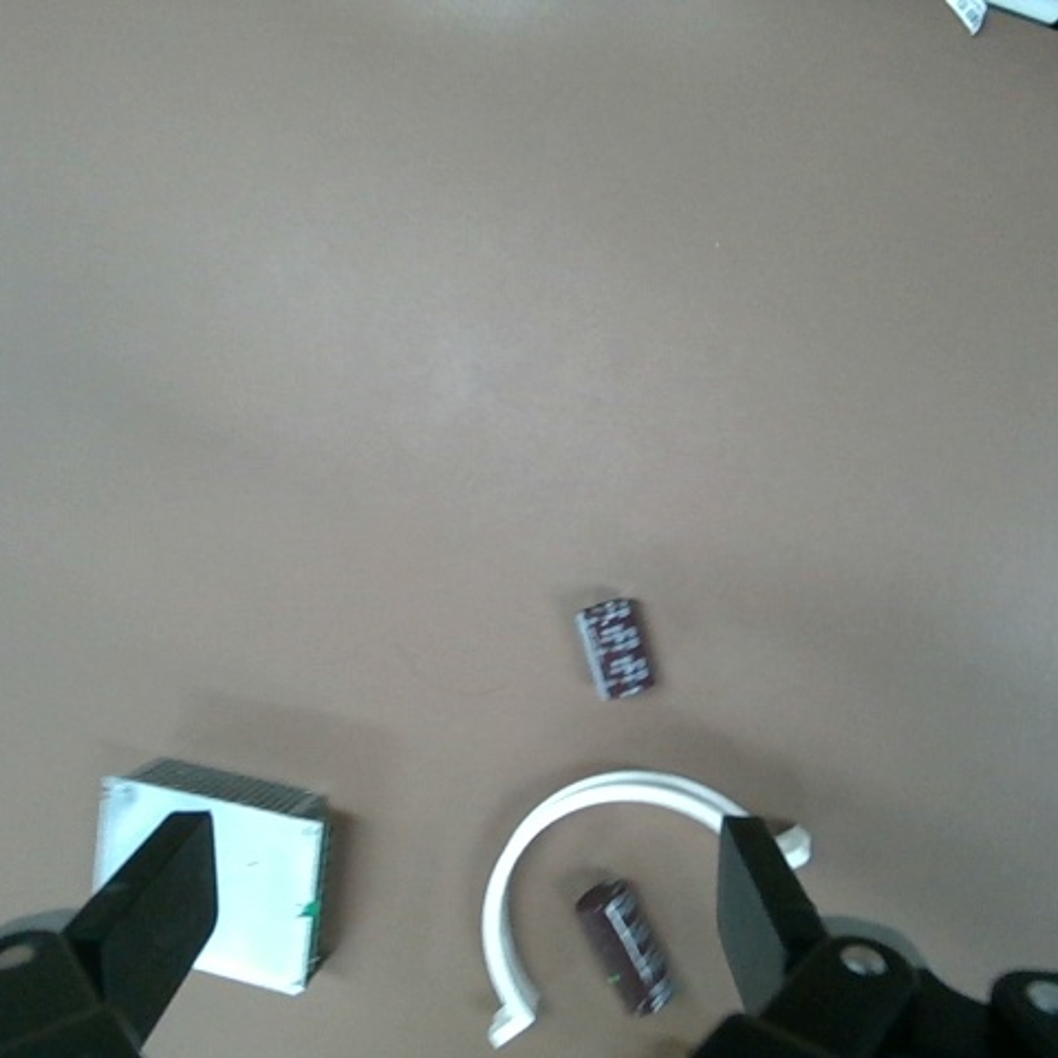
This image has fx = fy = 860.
After flipping this image so top swaps with bottom, is the white curved clamp on the right or left?
A) left B) right
B)
Which side, right or left, should the arm veer to avoid clipping the white curved clamp?
A) right B) left
B)
